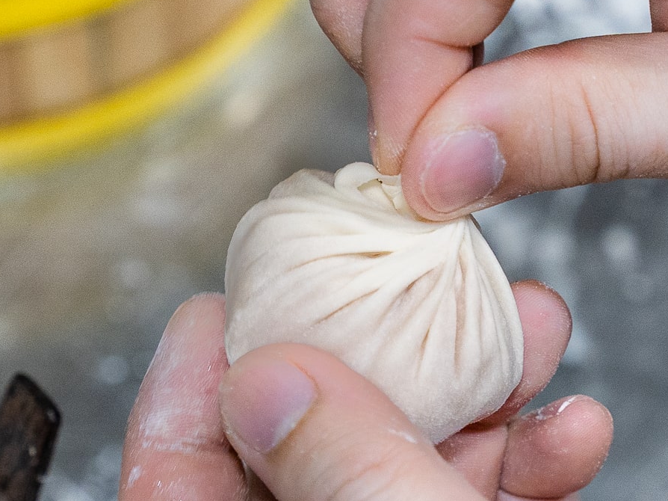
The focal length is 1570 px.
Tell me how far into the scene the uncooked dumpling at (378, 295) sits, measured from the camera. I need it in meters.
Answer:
~0.250 m
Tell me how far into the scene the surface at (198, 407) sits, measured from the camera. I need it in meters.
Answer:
~0.271 m
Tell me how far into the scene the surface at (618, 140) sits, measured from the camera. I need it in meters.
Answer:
~0.248 m
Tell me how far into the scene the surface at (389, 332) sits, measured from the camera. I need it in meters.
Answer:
~0.250 m
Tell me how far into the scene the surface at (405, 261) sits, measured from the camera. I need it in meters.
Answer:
~0.254 m
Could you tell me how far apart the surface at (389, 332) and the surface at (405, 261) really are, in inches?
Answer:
~0.5 in
